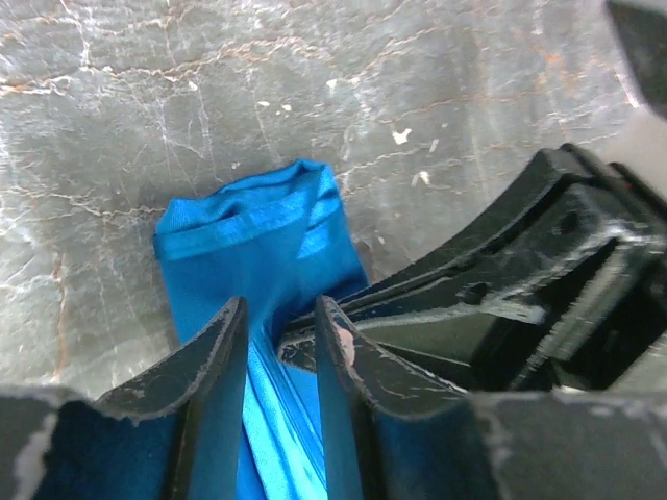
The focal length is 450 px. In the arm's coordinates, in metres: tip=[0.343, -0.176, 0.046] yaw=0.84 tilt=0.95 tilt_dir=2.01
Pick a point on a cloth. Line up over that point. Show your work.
Cloth: pixel (254, 244)
Where the gripper would land: (258, 301)
Error right in the image ≈ -0.003 m
Error up in the image ≈ 0.021 m
Image right, in the arm's axes = (cos(yaw), sin(yaw)) = (cos(0.84), sin(0.84)) = (0.667, 0.745)
Image up, in the arm's axes = (-sin(yaw), cos(yaw)) = (-0.745, 0.667)
Move = error right * image right + error up * image up = -0.003 * (0.667, 0.745) + 0.021 * (-0.745, 0.667) = (-0.018, 0.012) m
Target = tip + move = (0.343, -0.176) + (-0.018, 0.012) = (0.325, -0.164) m
Length of the move = sqrt((-0.018)^2 + 0.012^2) = 0.022 m
Lined up before moving (within 0.02 m)? 0.022 >= 0.02, so no
